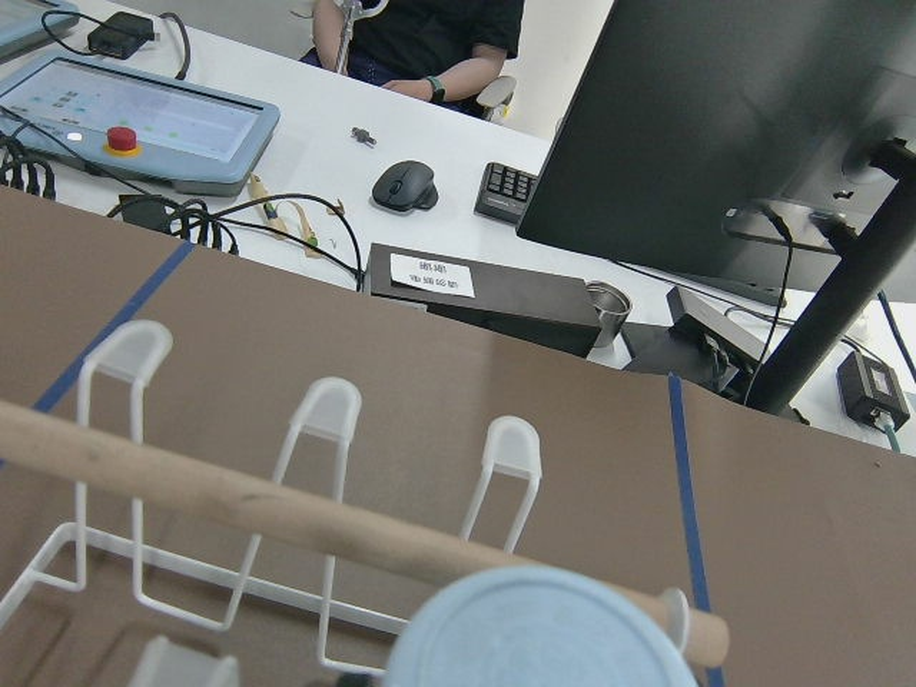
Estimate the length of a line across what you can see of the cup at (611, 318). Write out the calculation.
Real size ≈ 6.3 cm
Endpoints: (607, 283), (614, 339)
Apparent size = √((614 − 607)² + (339 − 283)²) = 56 px
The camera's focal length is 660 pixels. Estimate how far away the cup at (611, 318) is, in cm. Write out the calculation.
Depth = focal length × real size / apparent size = 660 × 6.3 / 56 = 74.2 cm
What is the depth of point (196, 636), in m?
0.299
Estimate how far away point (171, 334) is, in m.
0.438
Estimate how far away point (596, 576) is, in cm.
38.8
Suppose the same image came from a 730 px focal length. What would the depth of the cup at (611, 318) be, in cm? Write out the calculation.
Depth = focal length × real size / apparent size = 730 × 6.3 / 56 = 82.1 cm
